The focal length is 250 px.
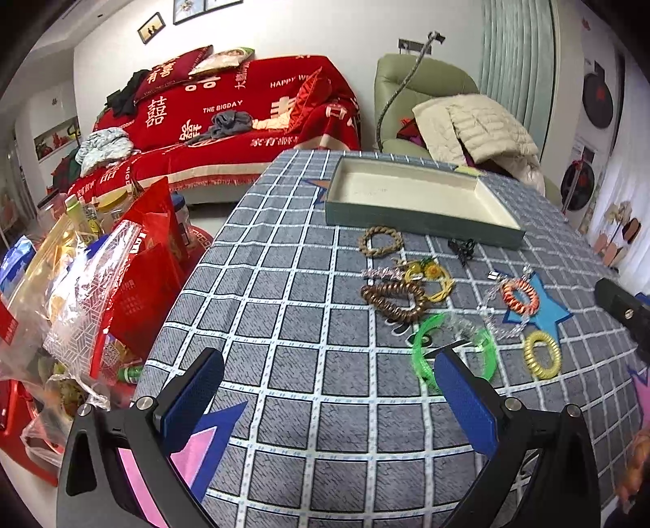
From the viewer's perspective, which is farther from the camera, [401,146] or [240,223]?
[401,146]

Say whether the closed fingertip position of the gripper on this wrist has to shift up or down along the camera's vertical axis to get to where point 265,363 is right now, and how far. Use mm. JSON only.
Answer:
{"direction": "down", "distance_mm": 31}

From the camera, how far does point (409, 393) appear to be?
163 millimetres

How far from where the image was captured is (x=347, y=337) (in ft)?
0.661

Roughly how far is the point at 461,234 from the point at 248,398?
1.017 ft

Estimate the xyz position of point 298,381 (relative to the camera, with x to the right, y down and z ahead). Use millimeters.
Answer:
(-22, 76, 172)

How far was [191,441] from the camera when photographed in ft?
0.424

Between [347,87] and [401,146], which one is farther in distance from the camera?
[347,87]

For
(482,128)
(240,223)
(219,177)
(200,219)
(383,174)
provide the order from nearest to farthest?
(240,223) → (383,174) → (482,128) → (219,177) → (200,219)

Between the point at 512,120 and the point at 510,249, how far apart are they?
2.864 ft

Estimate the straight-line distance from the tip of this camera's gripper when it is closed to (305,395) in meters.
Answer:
0.061

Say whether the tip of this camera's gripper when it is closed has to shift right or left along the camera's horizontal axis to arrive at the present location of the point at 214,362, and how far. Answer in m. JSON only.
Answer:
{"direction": "left", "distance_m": 0.048}

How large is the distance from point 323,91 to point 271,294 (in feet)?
4.230

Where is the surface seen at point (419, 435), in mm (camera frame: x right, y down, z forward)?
(62, 108, 139)

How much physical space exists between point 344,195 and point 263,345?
27.7 centimetres

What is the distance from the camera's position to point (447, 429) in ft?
0.457

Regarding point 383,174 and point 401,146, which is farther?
point 401,146

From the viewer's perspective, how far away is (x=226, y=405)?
0.153 meters

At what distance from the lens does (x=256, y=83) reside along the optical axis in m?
1.281

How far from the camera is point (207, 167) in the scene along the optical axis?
1090 millimetres

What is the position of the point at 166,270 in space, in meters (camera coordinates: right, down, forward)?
(-0.239, -0.011, 0.317)

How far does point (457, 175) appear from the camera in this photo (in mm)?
430

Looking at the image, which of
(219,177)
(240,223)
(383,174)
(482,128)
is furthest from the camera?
(219,177)

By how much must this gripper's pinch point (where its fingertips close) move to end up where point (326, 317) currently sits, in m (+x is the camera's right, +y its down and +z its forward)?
(-0.001, 0.000, 0.085)

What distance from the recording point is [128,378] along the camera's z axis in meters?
0.318

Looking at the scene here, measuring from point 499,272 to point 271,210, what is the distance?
321 mm

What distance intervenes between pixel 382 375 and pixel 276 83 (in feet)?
5.944
